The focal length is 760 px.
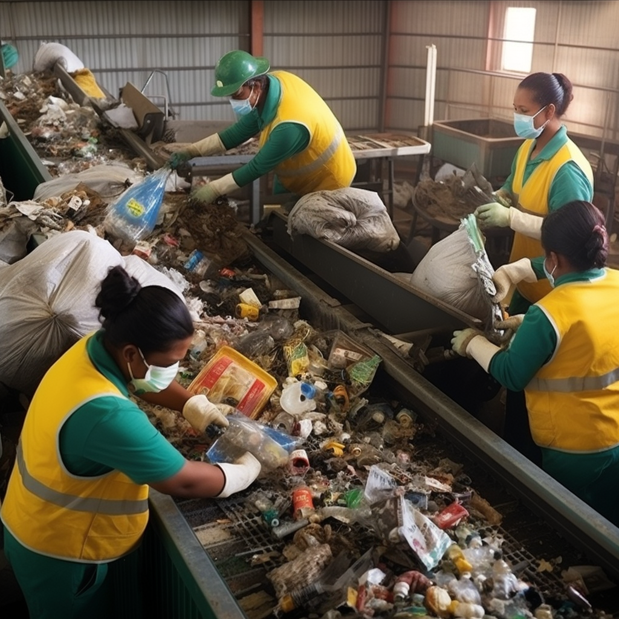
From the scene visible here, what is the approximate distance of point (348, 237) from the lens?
12.6 ft

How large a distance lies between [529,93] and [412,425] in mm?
1714

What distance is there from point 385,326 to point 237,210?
1901 millimetres

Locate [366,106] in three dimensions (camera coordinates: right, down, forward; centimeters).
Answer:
(95, -336, 1251)

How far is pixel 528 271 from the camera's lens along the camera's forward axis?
290 centimetres

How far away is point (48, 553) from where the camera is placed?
6.32ft

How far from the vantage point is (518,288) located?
3375 millimetres

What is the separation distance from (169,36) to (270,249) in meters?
7.95

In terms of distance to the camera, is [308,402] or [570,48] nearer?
[308,402]

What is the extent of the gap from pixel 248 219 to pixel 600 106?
5566 mm

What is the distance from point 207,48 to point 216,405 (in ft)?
31.7

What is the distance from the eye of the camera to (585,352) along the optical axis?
7.40 feet

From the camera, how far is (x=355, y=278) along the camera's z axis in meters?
3.55

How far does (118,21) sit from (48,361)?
29.7ft

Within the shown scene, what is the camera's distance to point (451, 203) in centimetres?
658

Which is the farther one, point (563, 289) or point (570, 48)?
point (570, 48)

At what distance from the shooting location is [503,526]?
214cm

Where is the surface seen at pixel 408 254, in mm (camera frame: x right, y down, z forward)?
(545, -300, 4141)

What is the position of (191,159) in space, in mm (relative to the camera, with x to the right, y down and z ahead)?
(-777, -988, 4988)

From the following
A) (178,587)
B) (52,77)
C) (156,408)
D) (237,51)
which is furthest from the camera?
(52,77)

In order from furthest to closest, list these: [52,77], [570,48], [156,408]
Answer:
[570,48] → [52,77] → [156,408]

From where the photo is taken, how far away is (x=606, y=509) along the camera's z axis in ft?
8.30

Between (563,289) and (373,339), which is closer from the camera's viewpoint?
(563,289)
